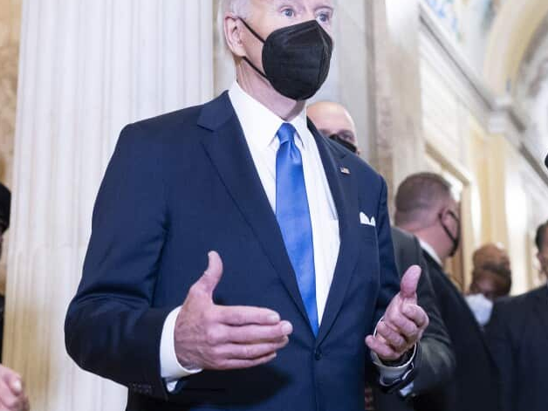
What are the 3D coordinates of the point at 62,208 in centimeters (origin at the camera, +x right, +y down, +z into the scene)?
(-73, 1, 363)

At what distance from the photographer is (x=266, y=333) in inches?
76.6

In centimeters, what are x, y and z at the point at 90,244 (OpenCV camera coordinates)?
(-42, 9, 242)

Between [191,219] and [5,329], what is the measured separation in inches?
60.2

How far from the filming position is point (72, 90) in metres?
3.73

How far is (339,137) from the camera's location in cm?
400

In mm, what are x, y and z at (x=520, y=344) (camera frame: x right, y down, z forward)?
(1308, 736, 5565)

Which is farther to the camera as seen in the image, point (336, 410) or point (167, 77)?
point (167, 77)

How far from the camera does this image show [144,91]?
3680mm

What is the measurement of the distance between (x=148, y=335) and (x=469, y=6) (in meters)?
13.1

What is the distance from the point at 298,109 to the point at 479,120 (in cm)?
1277

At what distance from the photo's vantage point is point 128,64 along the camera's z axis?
3702 millimetres

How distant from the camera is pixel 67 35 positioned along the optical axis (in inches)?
150

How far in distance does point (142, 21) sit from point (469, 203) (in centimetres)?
1098

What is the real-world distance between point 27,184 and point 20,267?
0.30 meters

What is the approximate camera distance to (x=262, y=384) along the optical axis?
2.30 m

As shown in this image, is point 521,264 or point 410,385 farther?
point 521,264

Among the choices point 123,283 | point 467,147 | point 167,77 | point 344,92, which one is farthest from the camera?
point 467,147

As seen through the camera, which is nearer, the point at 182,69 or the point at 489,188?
the point at 182,69

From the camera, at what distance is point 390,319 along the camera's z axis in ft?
7.54

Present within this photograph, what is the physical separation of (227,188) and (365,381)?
59 centimetres

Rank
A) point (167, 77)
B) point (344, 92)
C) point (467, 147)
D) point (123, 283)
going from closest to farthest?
point (123, 283), point (167, 77), point (344, 92), point (467, 147)

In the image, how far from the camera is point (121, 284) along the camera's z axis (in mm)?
2297
